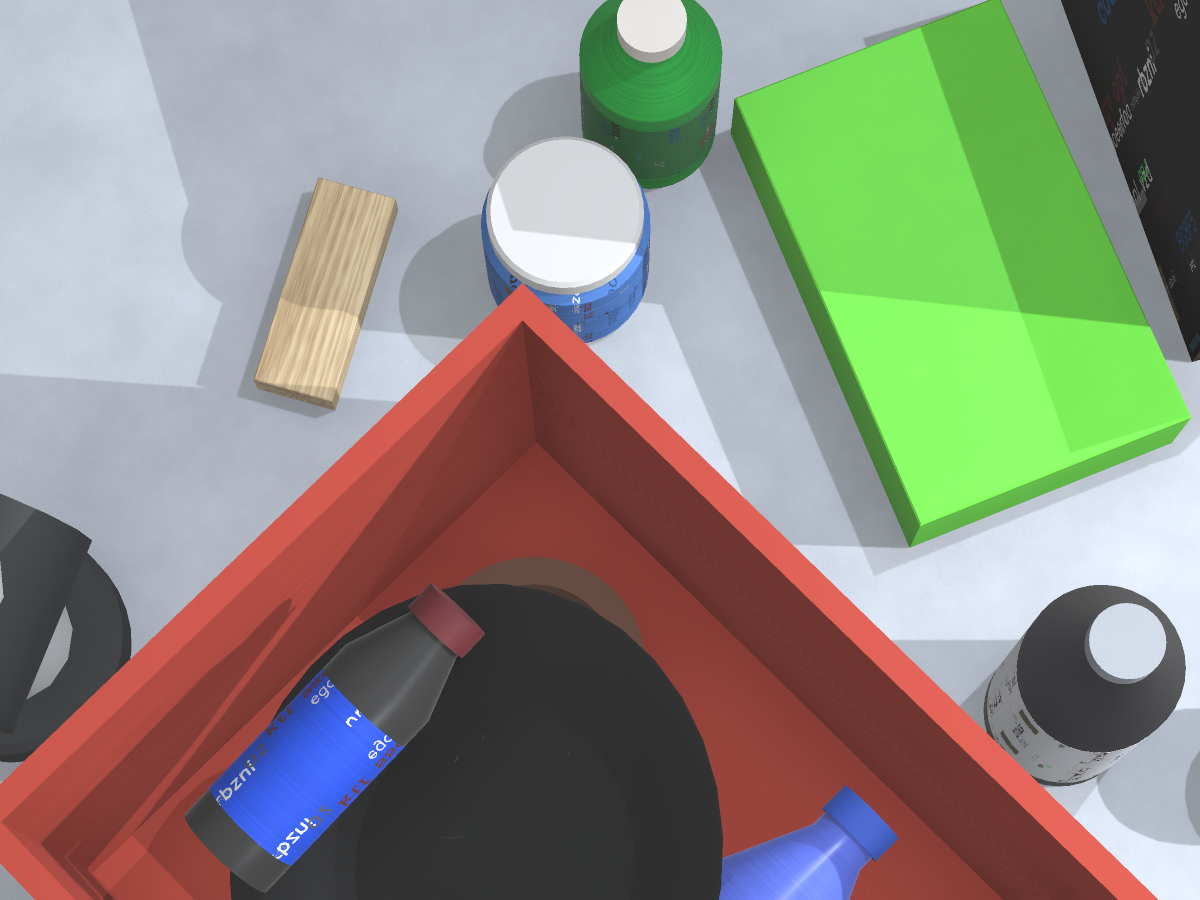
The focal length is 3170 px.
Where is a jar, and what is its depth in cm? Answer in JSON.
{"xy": [569, 233], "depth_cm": 138.4}
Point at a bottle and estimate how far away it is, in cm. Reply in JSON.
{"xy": [651, 85], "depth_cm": 137.9}
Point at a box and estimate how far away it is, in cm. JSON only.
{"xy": [956, 271], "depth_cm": 142.4}
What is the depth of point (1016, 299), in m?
1.421
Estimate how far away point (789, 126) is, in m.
1.440
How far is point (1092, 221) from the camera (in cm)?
142.9
